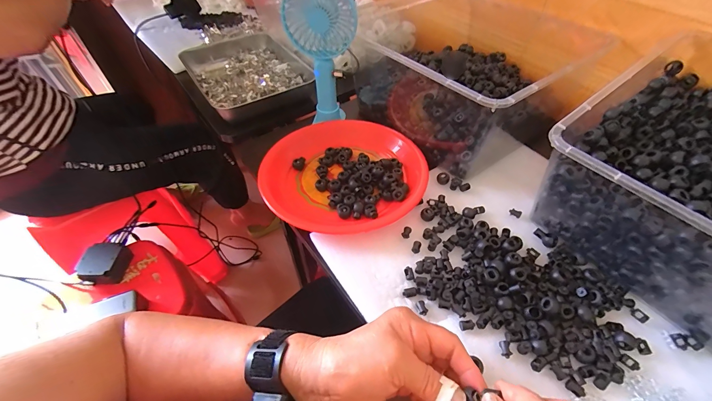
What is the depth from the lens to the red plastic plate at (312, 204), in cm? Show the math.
Edge pixels: (257, 176), (428, 176)
True size across the view ≈ 24.9 cm
Size in pixels = 428 − 257 = 171 px
Focal length ≈ 310 px
Distance from the camera = focal length × true size ÷ size in pixels = 310 × 24.9 ÷ 171 = 45.1 cm
